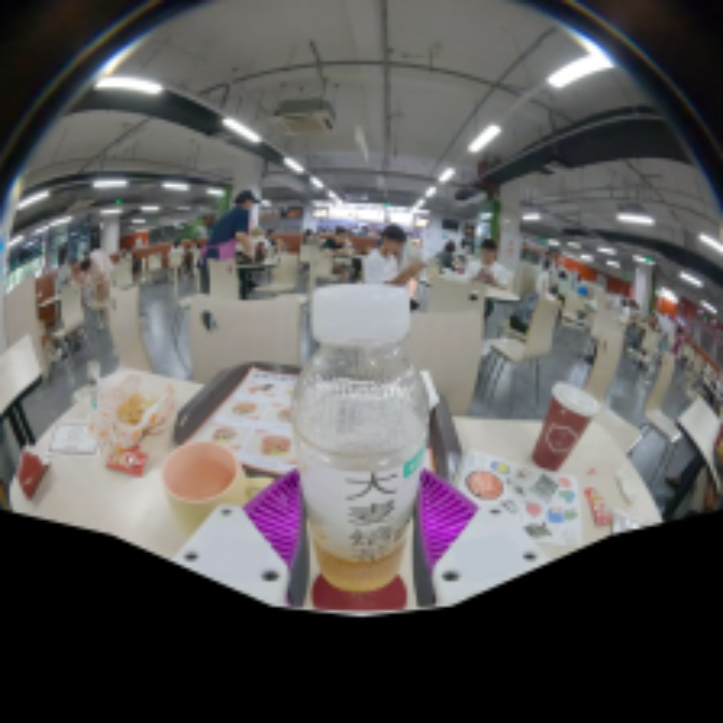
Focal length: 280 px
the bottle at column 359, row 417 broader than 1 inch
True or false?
True.

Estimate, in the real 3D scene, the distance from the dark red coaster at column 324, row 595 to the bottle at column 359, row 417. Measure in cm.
22.9 centimetres.

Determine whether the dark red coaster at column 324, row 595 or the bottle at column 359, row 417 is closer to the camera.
The bottle.

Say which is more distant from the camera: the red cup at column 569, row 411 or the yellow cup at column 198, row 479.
The red cup.

